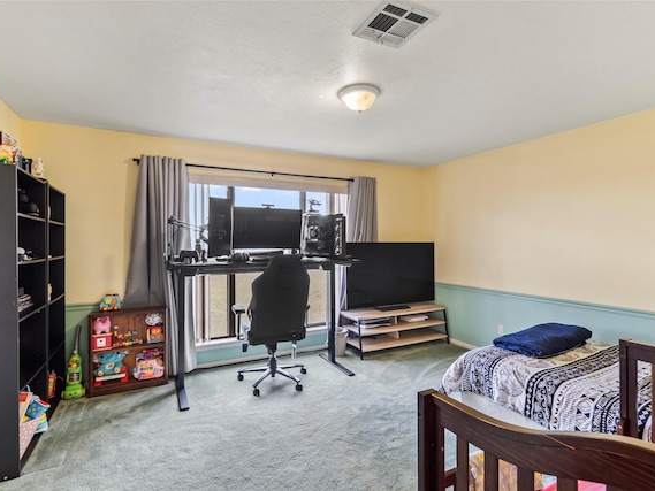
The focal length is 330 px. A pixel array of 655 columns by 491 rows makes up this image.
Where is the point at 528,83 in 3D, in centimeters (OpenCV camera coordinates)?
(132, -107, 223)

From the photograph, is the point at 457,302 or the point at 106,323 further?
the point at 457,302

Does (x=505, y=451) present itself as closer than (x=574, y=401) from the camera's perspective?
Yes

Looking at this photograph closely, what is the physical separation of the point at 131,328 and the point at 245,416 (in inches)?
55.6

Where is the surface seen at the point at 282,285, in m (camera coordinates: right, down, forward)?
(-0.39, 0.35, 2.87)

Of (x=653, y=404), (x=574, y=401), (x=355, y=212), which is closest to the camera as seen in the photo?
(x=653, y=404)

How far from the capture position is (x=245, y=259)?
3.03m

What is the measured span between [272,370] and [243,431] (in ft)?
2.70

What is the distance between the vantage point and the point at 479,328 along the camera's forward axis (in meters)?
4.05

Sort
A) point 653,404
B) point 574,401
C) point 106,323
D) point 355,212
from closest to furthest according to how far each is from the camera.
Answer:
point 653,404 < point 574,401 < point 106,323 < point 355,212

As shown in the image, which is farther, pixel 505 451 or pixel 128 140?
pixel 128 140

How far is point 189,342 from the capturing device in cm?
326

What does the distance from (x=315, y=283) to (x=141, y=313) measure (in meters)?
2.04

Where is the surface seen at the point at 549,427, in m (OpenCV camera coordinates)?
(1.37, 1.12, 2.10)

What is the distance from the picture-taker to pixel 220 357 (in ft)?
11.7

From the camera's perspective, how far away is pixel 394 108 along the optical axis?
2644 millimetres

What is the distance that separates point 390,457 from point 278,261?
1587mm

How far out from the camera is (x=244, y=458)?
2.04 m

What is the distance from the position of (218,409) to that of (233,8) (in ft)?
8.74

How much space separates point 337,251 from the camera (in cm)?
351

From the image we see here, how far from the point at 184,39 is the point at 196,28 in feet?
0.43

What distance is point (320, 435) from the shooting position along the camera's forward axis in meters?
2.29

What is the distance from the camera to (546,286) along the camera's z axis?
343 cm
